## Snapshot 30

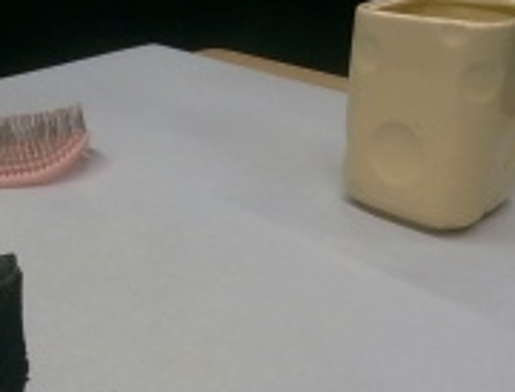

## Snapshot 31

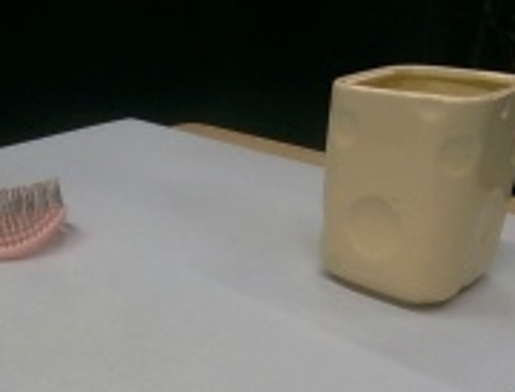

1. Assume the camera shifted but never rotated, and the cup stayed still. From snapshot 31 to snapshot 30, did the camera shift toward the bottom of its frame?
yes
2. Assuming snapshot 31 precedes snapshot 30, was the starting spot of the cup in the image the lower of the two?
yes
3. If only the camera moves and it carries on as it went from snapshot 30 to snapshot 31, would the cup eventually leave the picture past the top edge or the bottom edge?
the bottom edge
